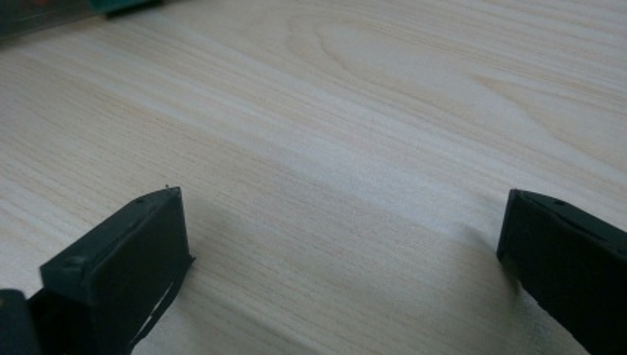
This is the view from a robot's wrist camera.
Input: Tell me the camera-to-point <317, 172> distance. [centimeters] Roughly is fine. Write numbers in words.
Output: Eleven centimetres.
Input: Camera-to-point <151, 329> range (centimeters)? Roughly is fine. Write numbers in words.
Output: Nine centimetres.
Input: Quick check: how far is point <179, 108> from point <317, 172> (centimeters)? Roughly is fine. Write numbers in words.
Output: Six centimetres.
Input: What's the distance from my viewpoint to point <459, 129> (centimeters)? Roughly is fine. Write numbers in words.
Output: Twelve centimetres.
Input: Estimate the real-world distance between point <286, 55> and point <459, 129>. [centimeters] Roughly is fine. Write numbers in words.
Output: Eight centimetres.
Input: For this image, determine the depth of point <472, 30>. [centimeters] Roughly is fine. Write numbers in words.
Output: Fourteen centimetres.
